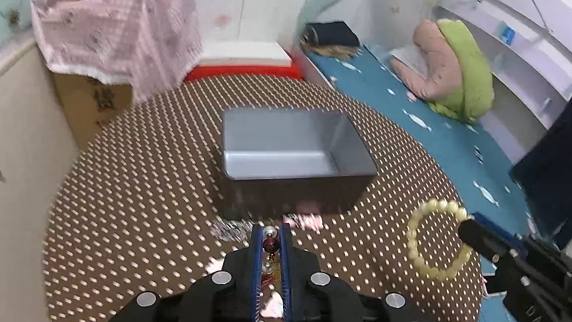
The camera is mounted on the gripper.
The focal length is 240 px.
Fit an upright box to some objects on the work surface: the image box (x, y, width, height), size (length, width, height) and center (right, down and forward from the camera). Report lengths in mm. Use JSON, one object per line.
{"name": "gray storage box", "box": [222, 108, 155, 111], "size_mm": [150, 105, 68], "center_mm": [9, 2, 261]}

